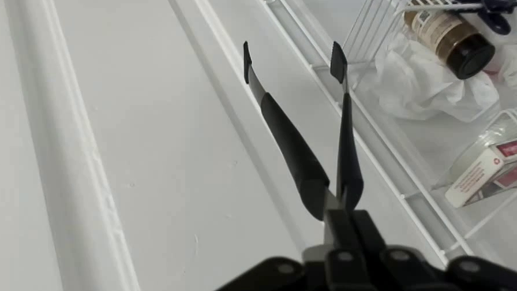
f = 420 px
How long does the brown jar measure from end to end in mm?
approx. 89 mm

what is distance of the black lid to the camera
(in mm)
approx. 426 mm

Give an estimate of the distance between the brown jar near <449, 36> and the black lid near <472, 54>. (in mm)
approx. 32 mm

